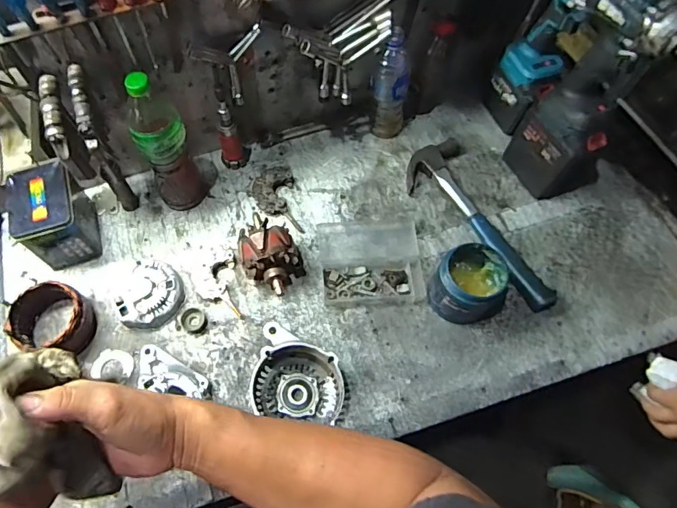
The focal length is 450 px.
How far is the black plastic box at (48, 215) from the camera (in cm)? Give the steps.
Endpoints: (34, 165), (68, 267)
True size: about 18.1 cm
Apparent size = sqrt((68 - 34)^2 + (267 - 165)^2) = 108 px
Distance from the camera = focal length * true size / apparent size = 450 * 18.1 / 108 = 75.4 cm
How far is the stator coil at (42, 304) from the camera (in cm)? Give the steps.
Endpoints: (5, 322), (97, 322)
True size: about 14.4 cm
Apparent size = 97 - 5 = 92 px
Distance from the camera = focal length * true size / apparent size = 450 * 14.4 / 92 = 70.4 cm
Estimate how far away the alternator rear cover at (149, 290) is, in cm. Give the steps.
Endpoints: (115, 296), (185, 295)
True size: about 11.4 cm
Apparent size = sqrt((185 - 115)^2 + (296 - 295)^2) = 70 px
Distance from the camera = focal length * true size / apparent size = 450 * 11.4 / 70 = 73.3 cm
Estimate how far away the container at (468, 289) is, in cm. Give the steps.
Endpoints: (468, 243), (468, 324)
True size: about 12.1 cm
Apparent size = 324 - 243 = 81 px
Distance from the camera = focal length * true size / apparent size = 450 * 12.1 / 81 = 67.2 cm
